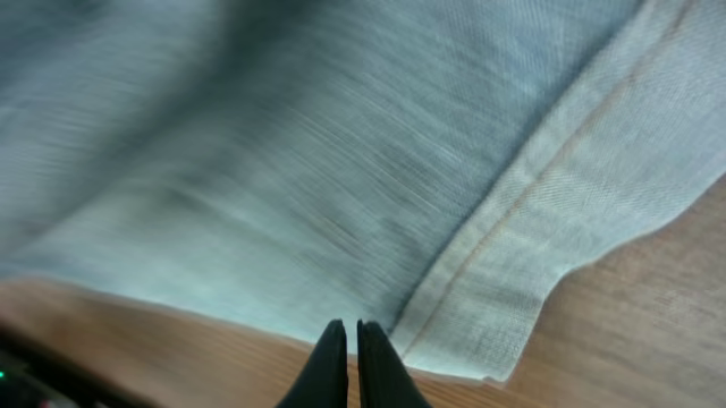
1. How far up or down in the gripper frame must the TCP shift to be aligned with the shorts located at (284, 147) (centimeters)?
It's 3.7 cm up.
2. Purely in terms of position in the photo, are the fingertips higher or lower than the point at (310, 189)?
In the photo, the fingertips appear lower than the point at (310, 189).
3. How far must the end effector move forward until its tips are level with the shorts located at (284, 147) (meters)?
Estimated 0.047 m.
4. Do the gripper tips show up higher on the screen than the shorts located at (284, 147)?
No.
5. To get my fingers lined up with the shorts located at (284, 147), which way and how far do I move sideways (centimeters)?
Looks like 2.5 cm to the left.
